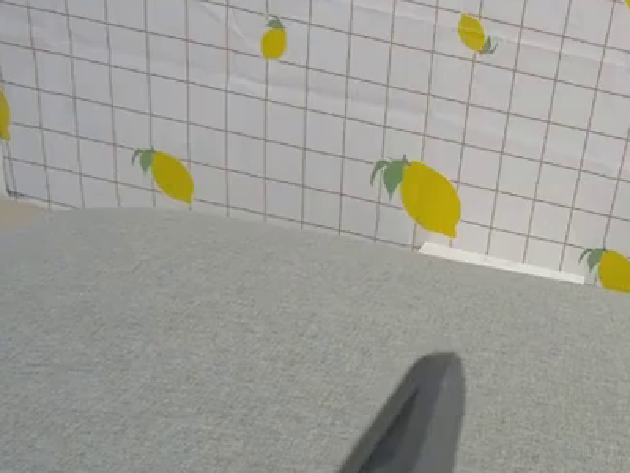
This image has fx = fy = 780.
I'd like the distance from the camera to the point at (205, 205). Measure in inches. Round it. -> 44 inches
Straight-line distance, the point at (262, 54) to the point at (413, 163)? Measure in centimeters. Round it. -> 22 centimeters
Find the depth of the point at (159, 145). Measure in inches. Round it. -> 44 inches
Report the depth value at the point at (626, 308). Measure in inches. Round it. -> 17 inches
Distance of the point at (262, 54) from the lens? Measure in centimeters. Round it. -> 102 centimeters
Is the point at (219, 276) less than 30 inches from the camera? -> yes
